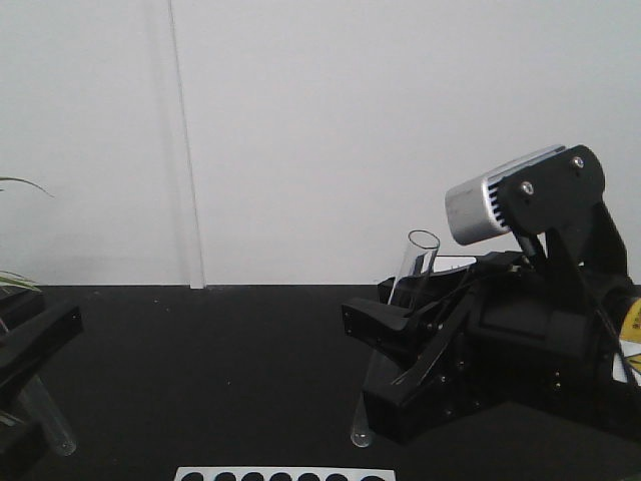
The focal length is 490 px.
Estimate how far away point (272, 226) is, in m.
0.956
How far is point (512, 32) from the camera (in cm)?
81.0
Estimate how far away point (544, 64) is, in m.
0.830
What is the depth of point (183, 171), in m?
0.894
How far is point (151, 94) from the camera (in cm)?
85.5
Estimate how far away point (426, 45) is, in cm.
82.0
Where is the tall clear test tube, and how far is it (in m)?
(427, 243), 0.967 m
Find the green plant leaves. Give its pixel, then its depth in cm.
(8, 280), 55.8 cm
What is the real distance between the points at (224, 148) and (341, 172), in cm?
21.5
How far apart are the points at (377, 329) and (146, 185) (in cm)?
75.5
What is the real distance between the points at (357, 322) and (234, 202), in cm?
68.4
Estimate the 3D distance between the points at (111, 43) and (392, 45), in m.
0.465
